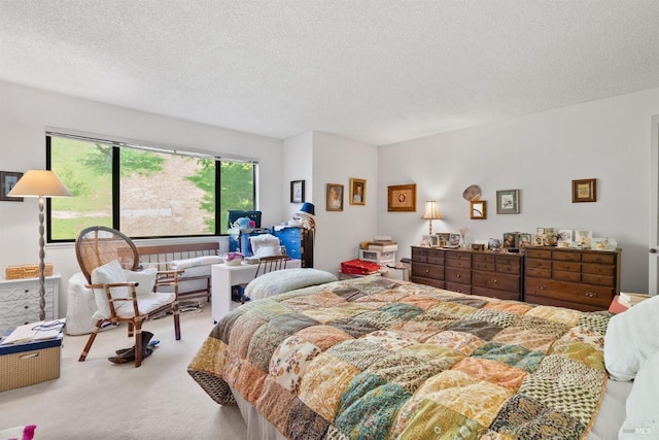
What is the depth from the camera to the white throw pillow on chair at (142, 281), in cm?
308.6
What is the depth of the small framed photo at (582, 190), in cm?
357.0
